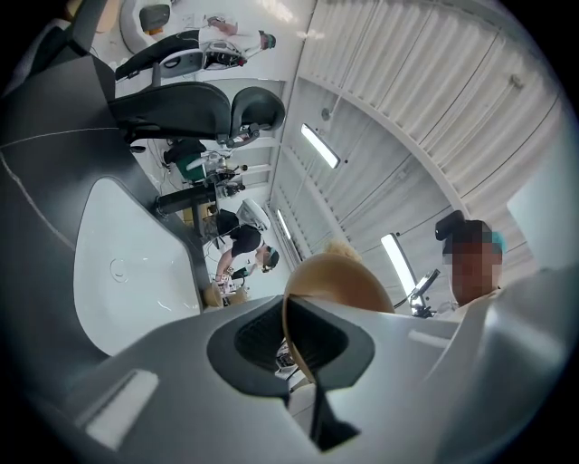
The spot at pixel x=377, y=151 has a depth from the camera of 1.52 m.
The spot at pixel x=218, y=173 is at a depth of 3.42 m.
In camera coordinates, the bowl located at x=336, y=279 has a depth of 0.14 m.
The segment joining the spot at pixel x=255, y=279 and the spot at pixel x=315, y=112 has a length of 4.84 m.
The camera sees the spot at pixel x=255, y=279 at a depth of 4.35 m.
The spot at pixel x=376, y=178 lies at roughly 1.69 m from the camera.
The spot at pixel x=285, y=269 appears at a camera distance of 4.60 m.
